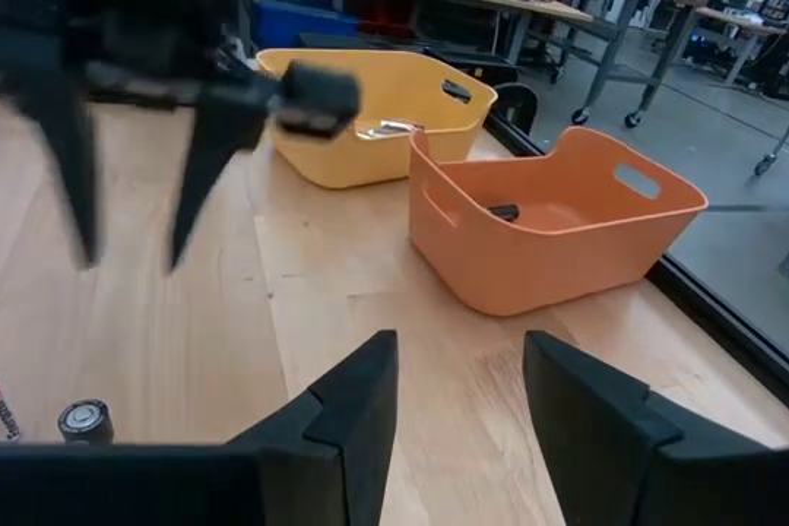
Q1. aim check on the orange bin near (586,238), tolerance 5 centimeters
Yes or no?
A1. No

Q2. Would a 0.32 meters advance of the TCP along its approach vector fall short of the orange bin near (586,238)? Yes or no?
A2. No

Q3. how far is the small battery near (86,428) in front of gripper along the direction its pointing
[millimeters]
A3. Around 33 millimeters forward.

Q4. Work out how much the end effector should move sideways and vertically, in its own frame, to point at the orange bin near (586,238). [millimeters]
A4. Move the gripper 90 millimeters right and 30 millimeters down.

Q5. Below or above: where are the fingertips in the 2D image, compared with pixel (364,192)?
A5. The fingertips appear below pixel (364,192) in the 2D image.

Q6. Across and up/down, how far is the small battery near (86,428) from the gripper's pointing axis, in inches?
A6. Move 4.8 inches left and 2.0 inches down.

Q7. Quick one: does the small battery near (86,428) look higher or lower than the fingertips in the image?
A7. In the image, the small battery near (86,428) appears lower than the fingertips.

